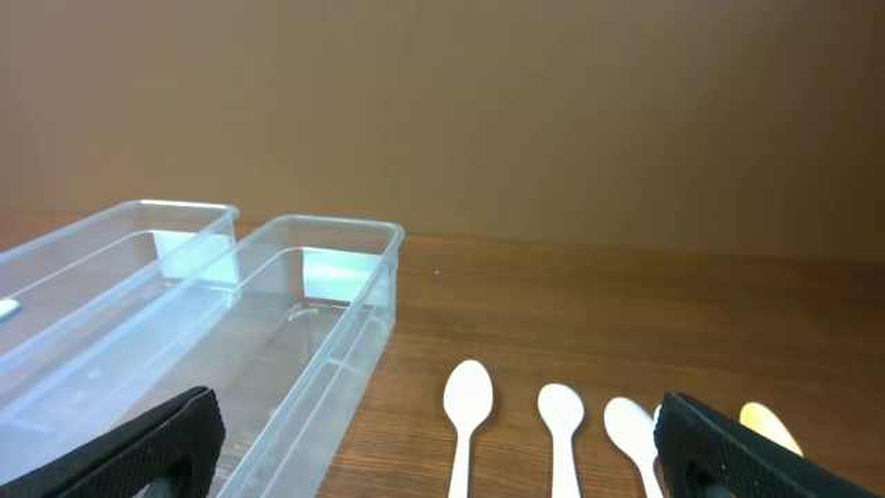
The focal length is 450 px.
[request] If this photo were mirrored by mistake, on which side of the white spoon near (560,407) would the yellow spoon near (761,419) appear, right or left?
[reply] Left
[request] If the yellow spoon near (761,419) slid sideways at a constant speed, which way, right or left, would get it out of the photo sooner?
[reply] Right
